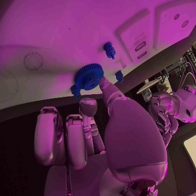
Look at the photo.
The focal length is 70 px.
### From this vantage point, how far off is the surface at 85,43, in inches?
roughly 3.4 in

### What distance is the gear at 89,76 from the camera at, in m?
roughly 0.134 m

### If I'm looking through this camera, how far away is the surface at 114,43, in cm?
roughly 10.5 cm

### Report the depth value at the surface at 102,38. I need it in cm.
roughly 8.9 cm

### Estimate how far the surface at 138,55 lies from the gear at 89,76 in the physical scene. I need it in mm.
roughly 116 mm

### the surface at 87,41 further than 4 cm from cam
yes

